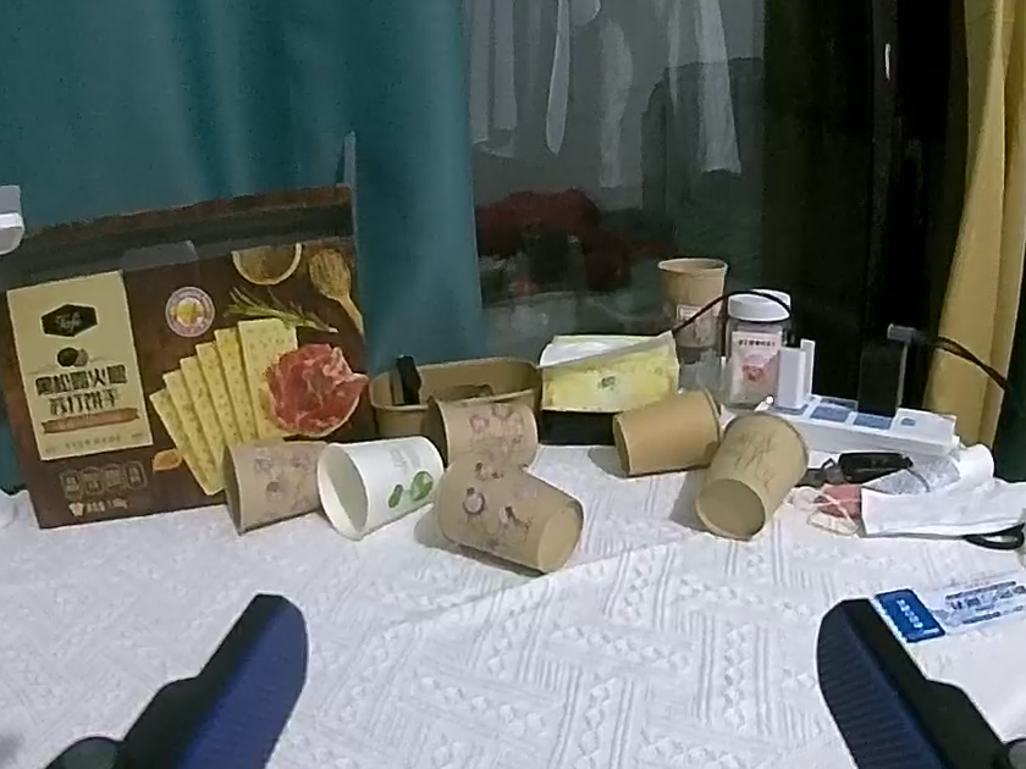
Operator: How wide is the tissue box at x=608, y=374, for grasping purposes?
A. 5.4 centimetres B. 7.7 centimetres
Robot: B
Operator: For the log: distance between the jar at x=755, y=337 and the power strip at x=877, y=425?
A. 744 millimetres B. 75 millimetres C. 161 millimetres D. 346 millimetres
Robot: C
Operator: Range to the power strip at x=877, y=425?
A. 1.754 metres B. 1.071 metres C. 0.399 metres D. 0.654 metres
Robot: D
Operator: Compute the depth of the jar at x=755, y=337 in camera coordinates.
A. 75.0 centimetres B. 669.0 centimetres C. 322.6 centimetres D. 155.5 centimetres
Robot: A
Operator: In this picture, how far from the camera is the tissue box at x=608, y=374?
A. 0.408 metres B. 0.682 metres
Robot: B
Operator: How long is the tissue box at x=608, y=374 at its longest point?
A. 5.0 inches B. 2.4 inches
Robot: A
